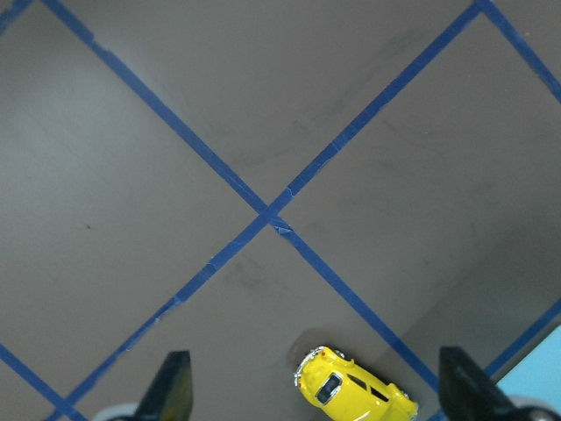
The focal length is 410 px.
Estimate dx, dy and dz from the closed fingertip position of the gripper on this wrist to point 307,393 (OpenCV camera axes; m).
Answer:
(0.007, 0.093, 0.173)

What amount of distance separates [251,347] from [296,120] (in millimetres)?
195

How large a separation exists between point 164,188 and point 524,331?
0.333 m

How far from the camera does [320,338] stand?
0.350 m

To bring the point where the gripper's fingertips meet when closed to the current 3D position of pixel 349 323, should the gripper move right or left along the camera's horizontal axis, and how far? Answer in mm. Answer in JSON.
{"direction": "right", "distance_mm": 44}

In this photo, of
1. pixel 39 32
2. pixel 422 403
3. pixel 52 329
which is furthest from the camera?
pixel 422 403

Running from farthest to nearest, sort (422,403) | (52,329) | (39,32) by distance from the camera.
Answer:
(422,403), (52,329), (39,32)

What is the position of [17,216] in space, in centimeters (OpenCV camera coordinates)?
(-21.6, 0.7, 32.5)

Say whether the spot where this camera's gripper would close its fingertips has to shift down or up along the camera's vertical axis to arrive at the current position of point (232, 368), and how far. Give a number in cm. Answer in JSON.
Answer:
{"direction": "down", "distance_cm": 7.9}

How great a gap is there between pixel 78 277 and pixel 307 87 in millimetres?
242

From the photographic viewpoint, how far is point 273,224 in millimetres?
334

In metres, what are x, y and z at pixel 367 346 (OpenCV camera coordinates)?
(0.071, 0.121, 0.352)

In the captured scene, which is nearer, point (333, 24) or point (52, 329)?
point (333, 24)

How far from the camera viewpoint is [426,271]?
13.55 inches

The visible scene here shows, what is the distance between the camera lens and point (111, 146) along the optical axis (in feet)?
1.052

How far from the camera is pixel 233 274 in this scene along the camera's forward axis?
338 millimetres

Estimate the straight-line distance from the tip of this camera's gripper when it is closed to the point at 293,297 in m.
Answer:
0.184

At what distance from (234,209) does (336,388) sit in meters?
0.164

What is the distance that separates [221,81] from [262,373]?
0.810 feet

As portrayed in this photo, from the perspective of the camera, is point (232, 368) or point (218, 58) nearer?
point (218, 58)

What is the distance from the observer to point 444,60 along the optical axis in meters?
0.322

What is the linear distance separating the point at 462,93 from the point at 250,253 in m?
0.215

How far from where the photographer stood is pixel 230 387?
13.83 inches

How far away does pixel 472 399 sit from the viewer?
0.389 ft

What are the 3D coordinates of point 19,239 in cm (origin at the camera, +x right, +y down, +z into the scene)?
(-21.6, 2.5, 32.7)

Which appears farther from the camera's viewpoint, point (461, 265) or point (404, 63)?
point (461, 265)

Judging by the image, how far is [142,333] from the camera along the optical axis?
1.120 ft
